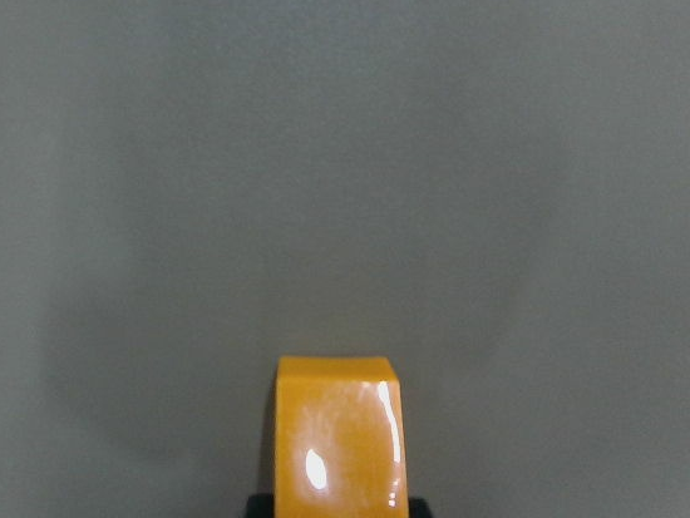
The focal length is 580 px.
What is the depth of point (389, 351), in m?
0.167
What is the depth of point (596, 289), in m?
0.170
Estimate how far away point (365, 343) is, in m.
0.167
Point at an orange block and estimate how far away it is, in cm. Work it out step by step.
Location: (340, 449)
Edges: (276, 437), (403, 437)
Span in pixels = 403 - 276 = 127 px
Real span ≈ 3.0 cm
Distance = focal length × real span / span in pixels = 580 × 3.0 / 127 = 13.7 cm
